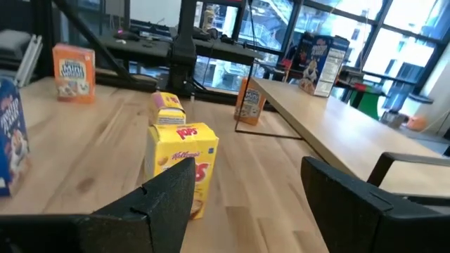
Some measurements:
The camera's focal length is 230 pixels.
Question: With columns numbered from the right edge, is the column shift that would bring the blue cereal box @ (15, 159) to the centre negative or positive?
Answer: negative

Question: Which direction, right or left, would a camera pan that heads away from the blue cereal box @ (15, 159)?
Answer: right

